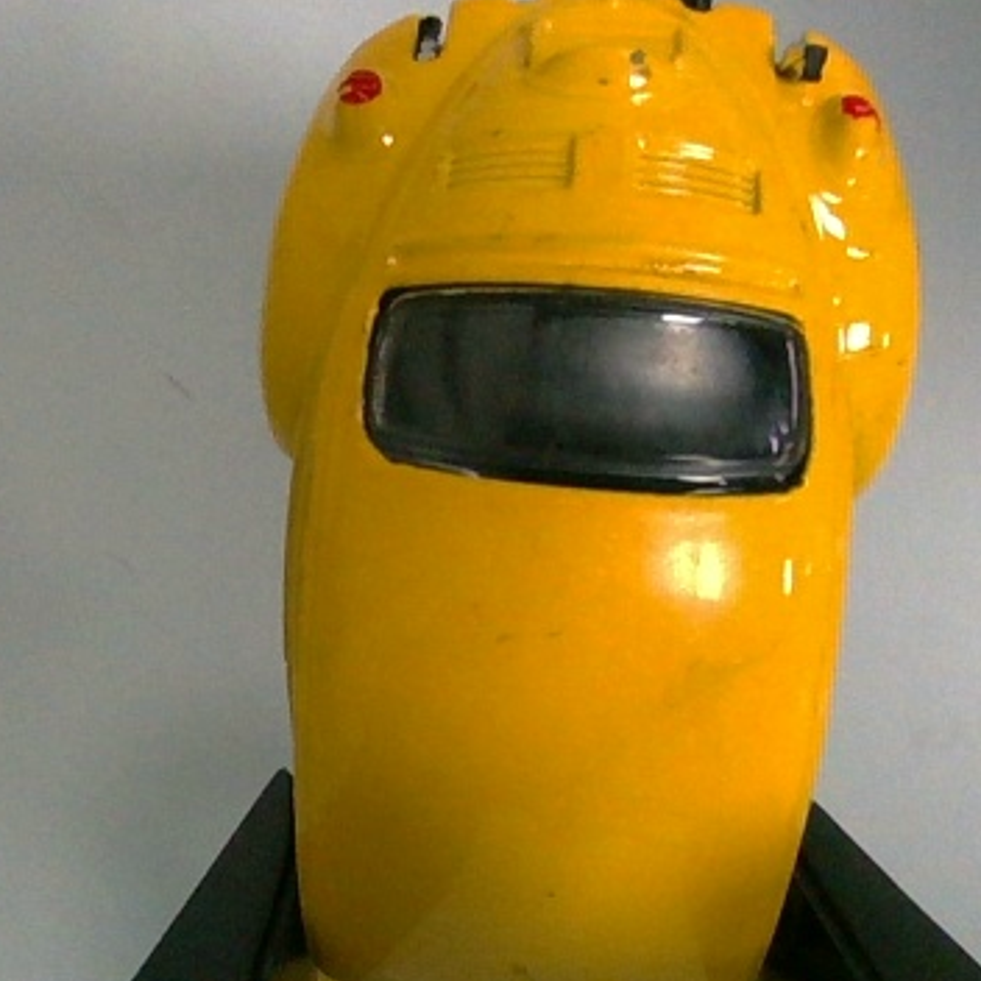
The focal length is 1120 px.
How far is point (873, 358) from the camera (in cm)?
7.8
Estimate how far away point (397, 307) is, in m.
0.07
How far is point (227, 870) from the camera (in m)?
0.08
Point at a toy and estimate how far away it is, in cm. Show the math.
Pixel: (589, 310)
Edge pixels: (290, 513), (846, 544)
Size in pixels = sqrt((846 - 290)^2 + (544 - 513)^2) = 557 px
True size: about 3.7 cm
Distance = focal length * true size / size in pixels = 1120 * 3.7 / 557 = 7.4 cm
